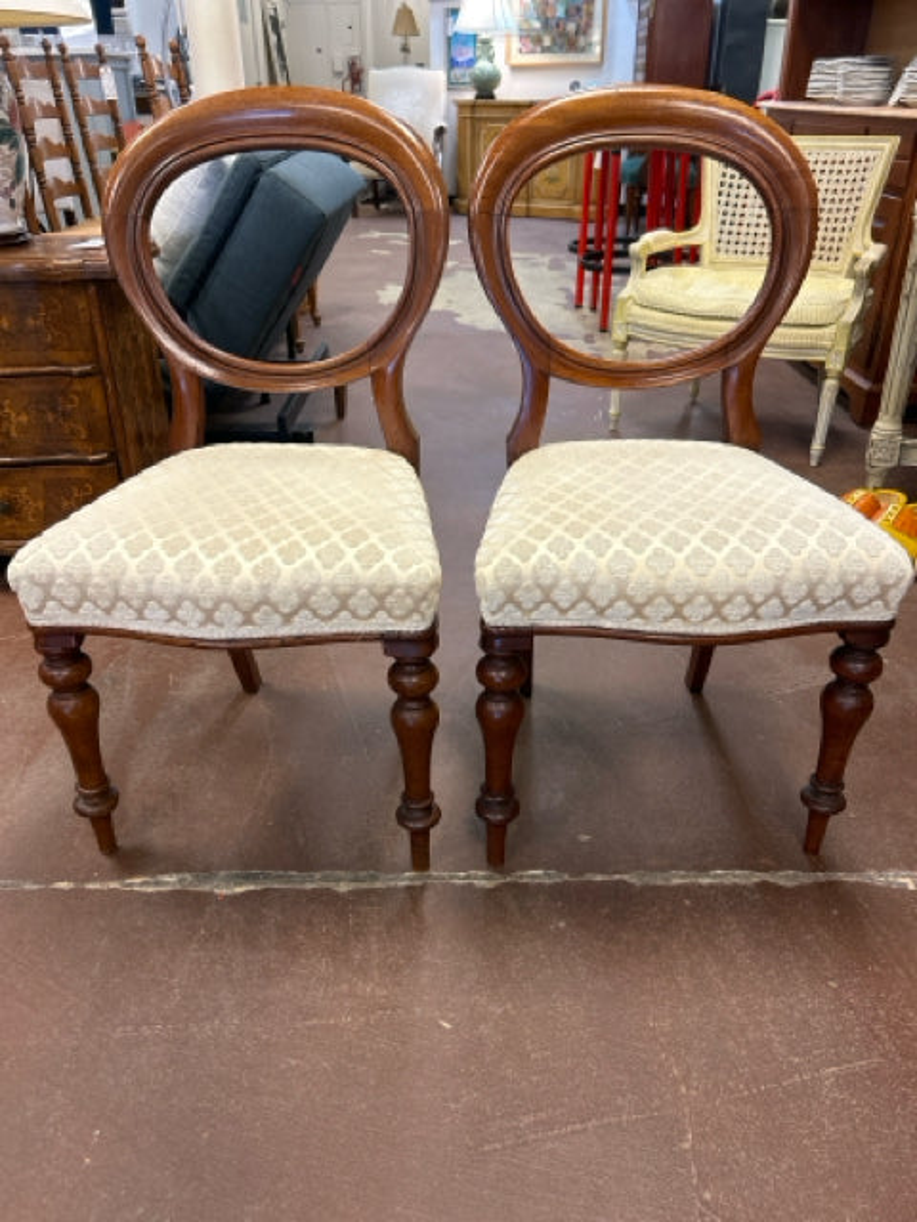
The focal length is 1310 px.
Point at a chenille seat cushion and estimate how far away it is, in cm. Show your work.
Location: (241, 547)
Edge pixels: (12, 566), (432, 535)
Size in pixels = sqrt((432 - 12)^2 + (566 - 535)^2) = 421 px
True size ≈ 47.6 cm
Distance = focal length * true size / size in pixels = 1310 * 47.6 / 421 = 148.1 cm
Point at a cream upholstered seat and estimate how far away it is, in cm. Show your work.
Location: (684, 566)
Edge pixels: (486, 531), (906, 566)
Size in pixels = sqrt((906 - 486)^2 + (566 - 531)^2) = 421 px
True size ≈ 47.6 cm
Distance = focal length * true size / size in pixels = 1310 * 47.6 / 421 = 148.1 cm
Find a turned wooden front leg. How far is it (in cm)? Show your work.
Location: (415, 736)
Edge pixels: (411, 638), (421, 869)
Size in pixels = sqrt((421 - 411)^2 + (869 - 638)^2) = 231 px
True size ≈ 27.1 cm
Distance = focal length * true size / size in pixels = 1310 * 27.1 / 231 = 153.7 cm
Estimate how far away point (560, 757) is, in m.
1.915
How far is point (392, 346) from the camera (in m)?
1.738
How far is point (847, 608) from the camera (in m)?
1.482
